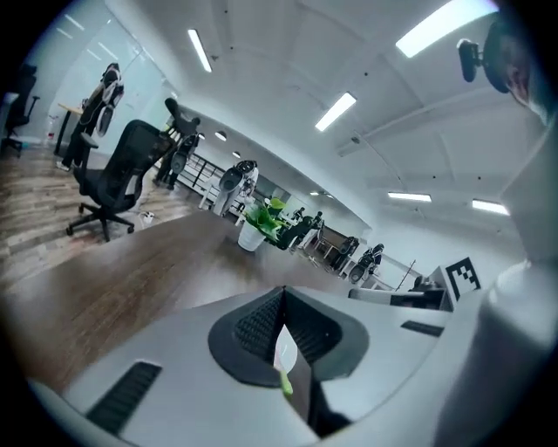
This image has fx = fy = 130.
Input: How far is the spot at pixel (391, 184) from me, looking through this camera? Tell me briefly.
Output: Looks like 329cm.
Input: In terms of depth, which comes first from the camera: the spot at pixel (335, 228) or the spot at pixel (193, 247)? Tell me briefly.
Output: The spot at pixel (193, 247), by the look of it.
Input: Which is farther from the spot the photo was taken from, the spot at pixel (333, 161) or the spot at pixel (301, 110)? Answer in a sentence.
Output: The spot at pixel (333, 161) is more distant.
